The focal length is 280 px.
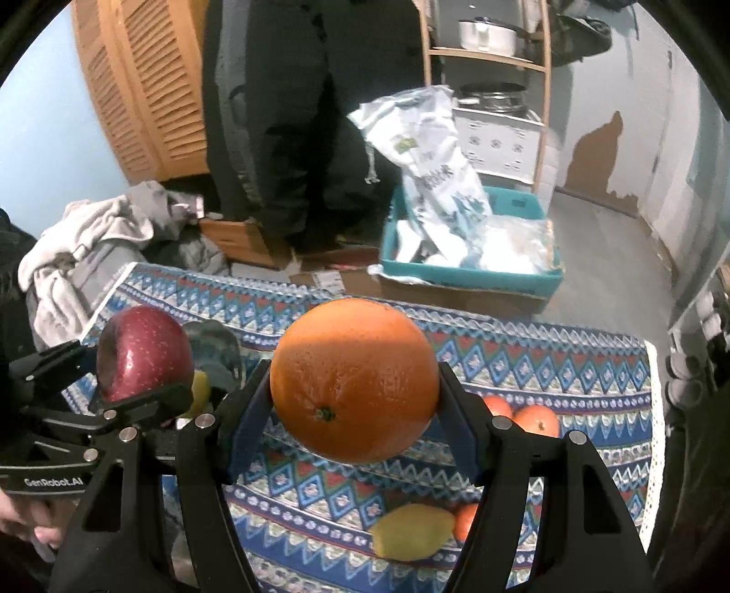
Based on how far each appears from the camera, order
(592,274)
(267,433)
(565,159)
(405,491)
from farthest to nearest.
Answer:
(565,159)
(592,274)
(267,433)
(405,491)

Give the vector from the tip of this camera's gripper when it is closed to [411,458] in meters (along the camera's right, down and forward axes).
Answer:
(0.065, 0.148, 0.145)

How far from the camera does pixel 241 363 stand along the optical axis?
0.320 metres

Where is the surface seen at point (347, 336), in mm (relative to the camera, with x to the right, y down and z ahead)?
(-2, 13, 87)

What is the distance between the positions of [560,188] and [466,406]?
5.450 feet

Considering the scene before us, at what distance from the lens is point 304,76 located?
1.294 feet

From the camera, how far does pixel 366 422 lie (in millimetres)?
80

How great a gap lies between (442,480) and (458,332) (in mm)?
185

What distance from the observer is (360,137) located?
48.6 cm

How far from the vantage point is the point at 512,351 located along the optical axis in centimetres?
31.9

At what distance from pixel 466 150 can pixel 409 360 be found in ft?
2.125

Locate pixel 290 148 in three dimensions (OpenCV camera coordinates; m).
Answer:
(-0.121, -0.285, 0.483)

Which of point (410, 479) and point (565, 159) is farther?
point (565, 159)

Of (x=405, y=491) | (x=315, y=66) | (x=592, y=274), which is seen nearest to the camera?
(x=405, y=491)

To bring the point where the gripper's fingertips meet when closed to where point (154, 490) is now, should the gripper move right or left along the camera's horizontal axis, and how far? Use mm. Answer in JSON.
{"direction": "left", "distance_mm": 58}

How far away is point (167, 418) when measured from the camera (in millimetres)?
109

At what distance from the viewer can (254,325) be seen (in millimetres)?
421

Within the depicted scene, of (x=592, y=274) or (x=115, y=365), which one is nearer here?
(x=115, y=365)

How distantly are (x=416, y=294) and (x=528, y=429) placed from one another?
0.327 meters

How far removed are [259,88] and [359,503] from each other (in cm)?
65.3

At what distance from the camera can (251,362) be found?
36.7 cm

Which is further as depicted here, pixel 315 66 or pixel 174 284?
pixel 174 284

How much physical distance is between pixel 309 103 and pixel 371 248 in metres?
0.451

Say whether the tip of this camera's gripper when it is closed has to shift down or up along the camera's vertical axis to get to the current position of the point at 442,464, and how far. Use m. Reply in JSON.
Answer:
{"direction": "down", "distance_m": 0.154}

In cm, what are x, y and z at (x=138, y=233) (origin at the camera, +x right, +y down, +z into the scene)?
(-60.7, -17.4, 61.3)

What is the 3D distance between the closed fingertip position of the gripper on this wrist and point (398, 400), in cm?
5.0

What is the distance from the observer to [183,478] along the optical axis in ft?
0.157
